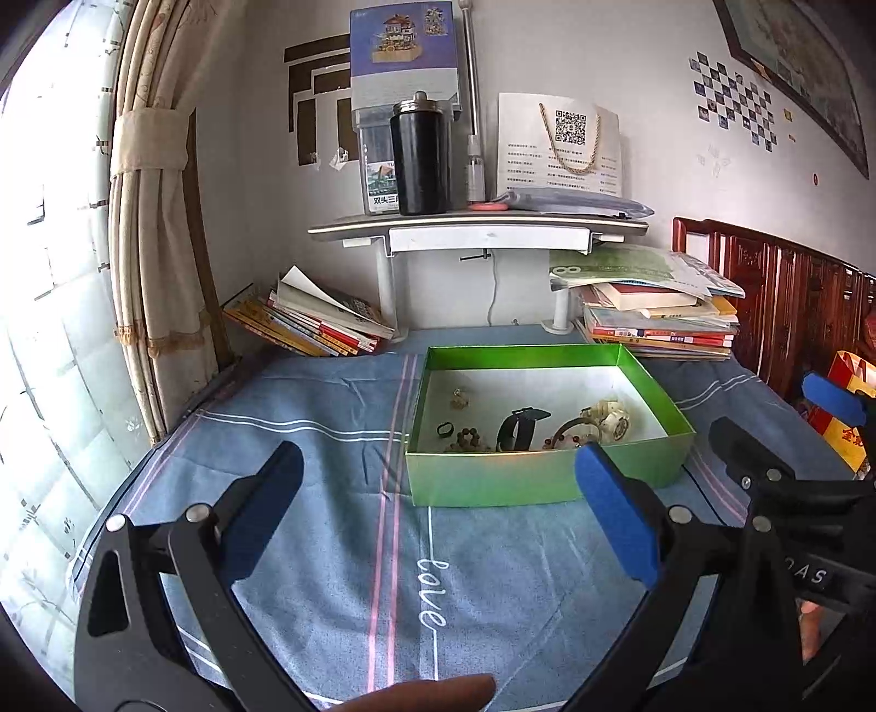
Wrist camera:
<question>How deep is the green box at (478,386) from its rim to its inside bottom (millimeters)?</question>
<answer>70 millimetres</answer>
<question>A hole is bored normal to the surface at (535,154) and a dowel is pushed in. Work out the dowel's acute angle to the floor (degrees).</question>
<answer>1°</answer>
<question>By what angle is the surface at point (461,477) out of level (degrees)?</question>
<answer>89°</answer>
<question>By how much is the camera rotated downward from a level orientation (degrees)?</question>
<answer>27°</answer>
